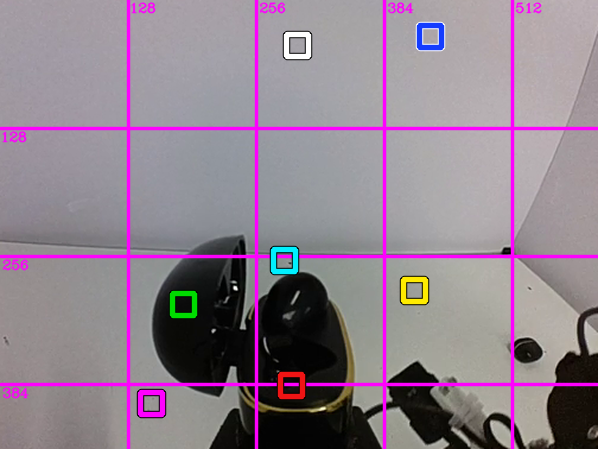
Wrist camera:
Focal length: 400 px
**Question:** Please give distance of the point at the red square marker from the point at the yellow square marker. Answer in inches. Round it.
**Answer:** 25 inches

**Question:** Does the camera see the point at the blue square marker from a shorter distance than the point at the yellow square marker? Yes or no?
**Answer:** Yes

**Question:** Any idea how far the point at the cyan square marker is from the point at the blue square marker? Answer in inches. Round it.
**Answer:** 17 inches

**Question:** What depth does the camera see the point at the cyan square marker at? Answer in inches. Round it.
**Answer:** 26 inches

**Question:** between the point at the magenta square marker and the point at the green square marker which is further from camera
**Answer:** The point at the magenta square marker

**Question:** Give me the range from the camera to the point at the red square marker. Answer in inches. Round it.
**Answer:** 3 inches

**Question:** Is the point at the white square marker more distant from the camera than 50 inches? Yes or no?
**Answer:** No

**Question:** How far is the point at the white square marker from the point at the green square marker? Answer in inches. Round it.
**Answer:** 20 inches

